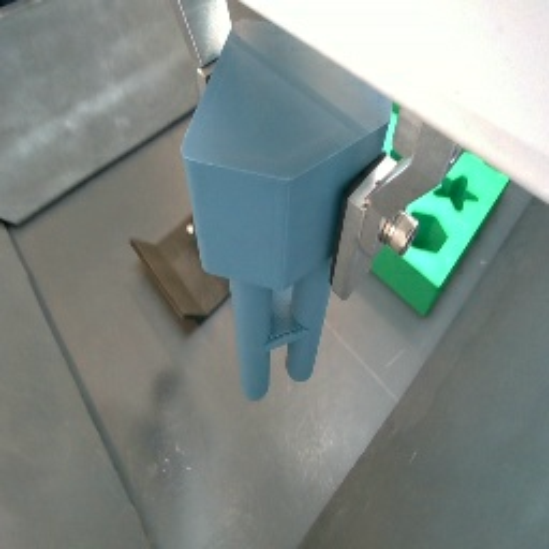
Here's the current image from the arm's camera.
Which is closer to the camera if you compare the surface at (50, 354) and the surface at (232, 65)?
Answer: the surface at (232, 65)
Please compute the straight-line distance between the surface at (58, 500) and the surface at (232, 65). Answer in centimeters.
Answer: 30.4 cm
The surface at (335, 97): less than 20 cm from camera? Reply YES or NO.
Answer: YES
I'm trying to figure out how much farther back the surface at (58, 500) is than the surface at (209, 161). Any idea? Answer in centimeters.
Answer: 17.9 cm
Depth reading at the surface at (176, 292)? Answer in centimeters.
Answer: 40.1 cm
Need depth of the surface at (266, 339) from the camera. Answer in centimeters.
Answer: 18.0 cm
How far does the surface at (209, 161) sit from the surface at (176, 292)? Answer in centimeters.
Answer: 31.6 cm
